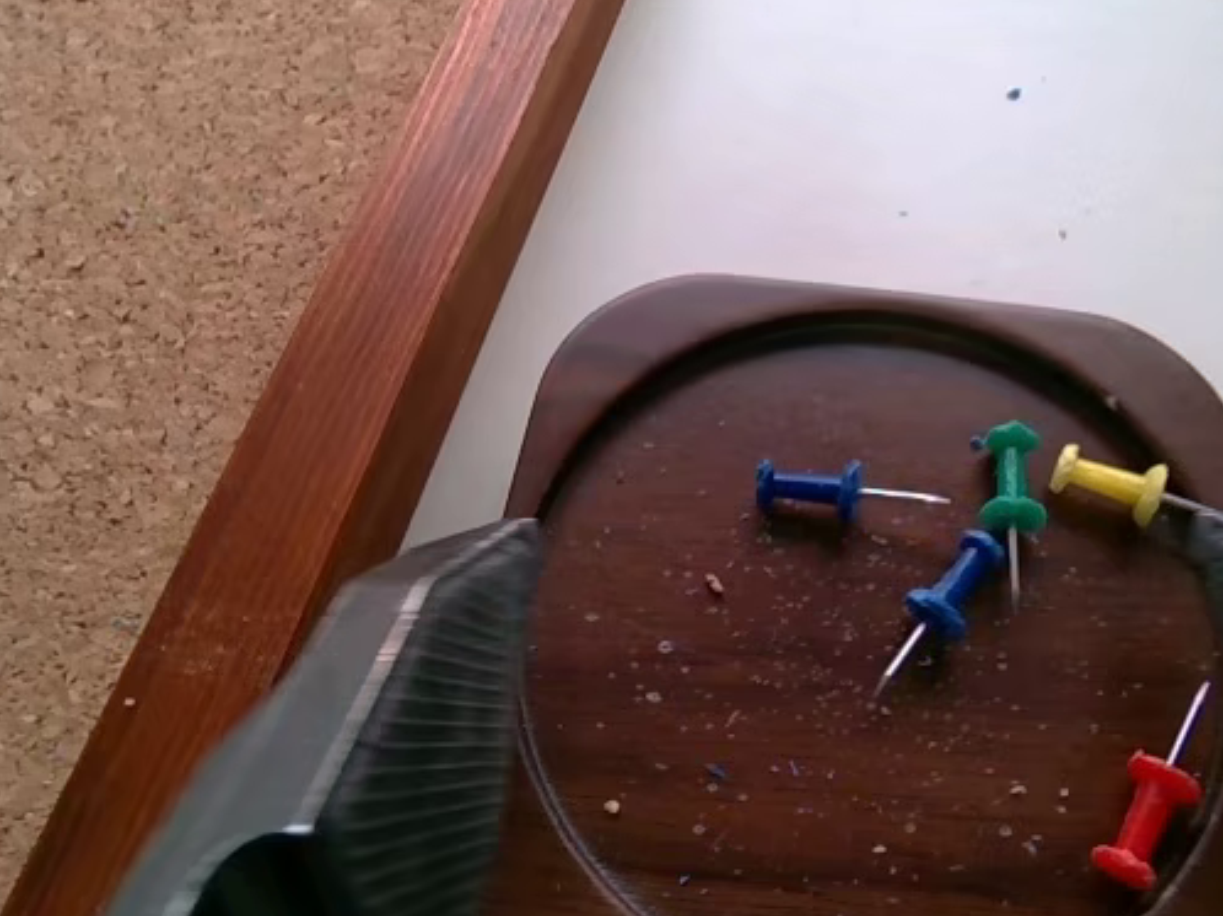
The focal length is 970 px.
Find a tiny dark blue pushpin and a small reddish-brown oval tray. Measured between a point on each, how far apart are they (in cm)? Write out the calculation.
Tiny dark blue pushpin: pixel (934, 607), depth ≈ 11.3 cm
Small reddish-brown oval tray: pixel (752, 843), depth ≈ 10.6 cm
Difference across the image ≈ 3.3 cm
Depth difference = 11.3 - 10.6 = 0.7 cm
Distance = sqrt(difference across the image^2 + depth difference^2) = sqrt(3.3^2 + 0.7^2) = 3.4 cm
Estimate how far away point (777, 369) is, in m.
0.128
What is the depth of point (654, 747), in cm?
10.9
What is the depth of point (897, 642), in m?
0.115
